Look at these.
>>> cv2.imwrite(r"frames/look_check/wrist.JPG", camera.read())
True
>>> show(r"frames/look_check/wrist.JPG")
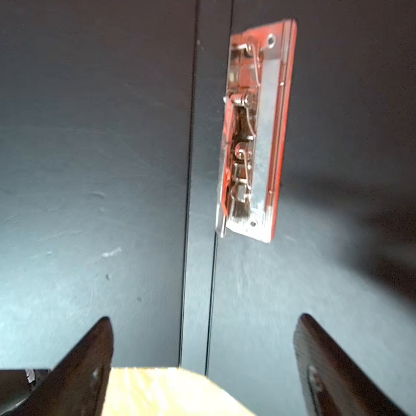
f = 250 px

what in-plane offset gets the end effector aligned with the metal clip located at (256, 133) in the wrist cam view Move 27 mm right and 51 mm up.
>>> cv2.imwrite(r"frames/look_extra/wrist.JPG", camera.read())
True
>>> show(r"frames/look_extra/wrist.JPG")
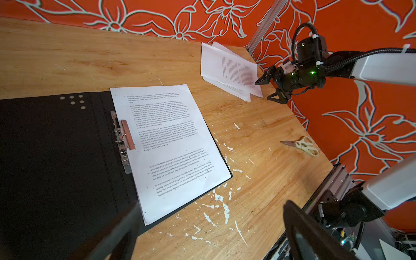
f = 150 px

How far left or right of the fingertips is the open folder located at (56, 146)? Maybe 279 mm left.
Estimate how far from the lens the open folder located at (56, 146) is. About 265 mm.
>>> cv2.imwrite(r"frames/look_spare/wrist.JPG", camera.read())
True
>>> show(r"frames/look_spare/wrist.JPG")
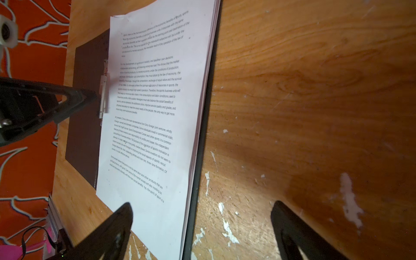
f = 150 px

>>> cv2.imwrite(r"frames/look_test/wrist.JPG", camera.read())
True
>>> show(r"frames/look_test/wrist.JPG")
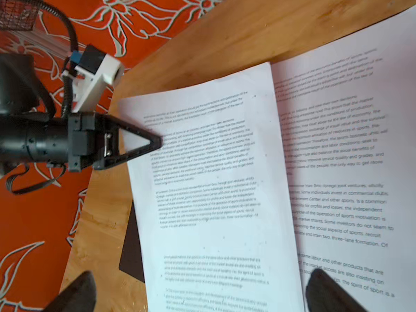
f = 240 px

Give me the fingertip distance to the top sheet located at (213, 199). 209 mm, roughly.
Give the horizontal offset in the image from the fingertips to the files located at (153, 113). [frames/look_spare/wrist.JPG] Maybe 64 mm left.
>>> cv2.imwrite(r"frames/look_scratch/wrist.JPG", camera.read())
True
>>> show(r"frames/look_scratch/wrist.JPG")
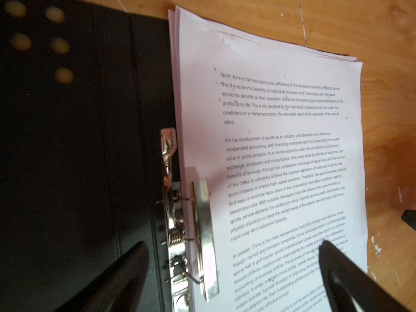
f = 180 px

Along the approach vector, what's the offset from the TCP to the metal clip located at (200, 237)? Close to 12 mm.
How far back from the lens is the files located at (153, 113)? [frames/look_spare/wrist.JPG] I'd say 193 mm.
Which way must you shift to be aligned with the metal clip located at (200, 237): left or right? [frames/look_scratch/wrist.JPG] For the metal clip located at (200, 237), it's left.
